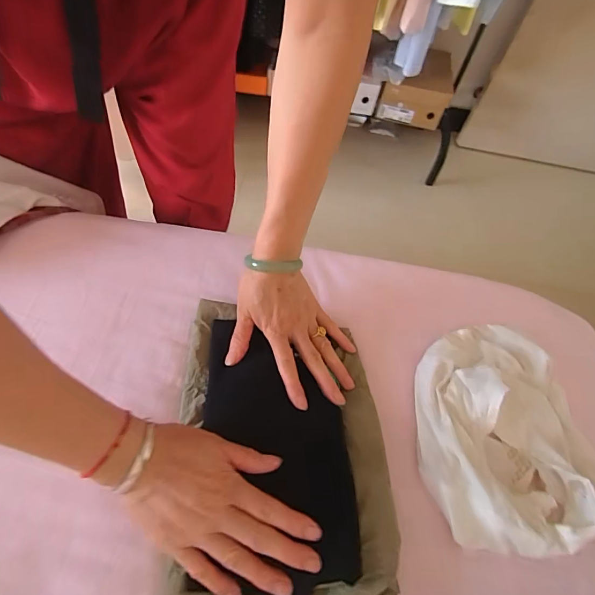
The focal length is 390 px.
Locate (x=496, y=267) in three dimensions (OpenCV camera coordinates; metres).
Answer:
(1.021, -0.162, 2.068)

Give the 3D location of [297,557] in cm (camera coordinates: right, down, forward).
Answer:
(-0.2, 20.6, 31.4)

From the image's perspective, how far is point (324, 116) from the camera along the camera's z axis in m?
0.334

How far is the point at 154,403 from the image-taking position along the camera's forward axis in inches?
15.62

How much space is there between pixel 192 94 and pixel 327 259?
0.892 feet

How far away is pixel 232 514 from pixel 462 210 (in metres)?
2.127

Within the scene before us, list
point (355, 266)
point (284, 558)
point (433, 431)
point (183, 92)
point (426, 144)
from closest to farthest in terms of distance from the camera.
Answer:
point (284, 558) < point (433, 431) < point (183, 92) < point (355, 266) < point (426, 144)

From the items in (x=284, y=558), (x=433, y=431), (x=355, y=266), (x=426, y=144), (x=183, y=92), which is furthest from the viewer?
(x=426, y=144)

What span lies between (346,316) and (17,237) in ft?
1.435

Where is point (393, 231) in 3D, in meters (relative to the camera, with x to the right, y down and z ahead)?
(0.535, -0.381, 2.220)

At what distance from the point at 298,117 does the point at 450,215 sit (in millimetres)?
2009

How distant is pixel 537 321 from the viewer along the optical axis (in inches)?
21.34

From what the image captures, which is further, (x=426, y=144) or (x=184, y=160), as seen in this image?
(x=426, y=144)

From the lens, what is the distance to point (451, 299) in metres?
0.534

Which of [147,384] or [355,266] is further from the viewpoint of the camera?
[355,266]

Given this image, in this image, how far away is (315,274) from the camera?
0.520m

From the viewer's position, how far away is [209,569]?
0.308 metres

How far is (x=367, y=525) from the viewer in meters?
0.332

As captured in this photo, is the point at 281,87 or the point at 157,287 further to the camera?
the point at 157,287

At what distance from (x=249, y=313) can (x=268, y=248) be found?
0.241 ft

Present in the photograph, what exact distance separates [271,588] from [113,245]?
42.2cm

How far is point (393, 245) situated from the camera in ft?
7.302

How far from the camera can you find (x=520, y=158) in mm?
1946
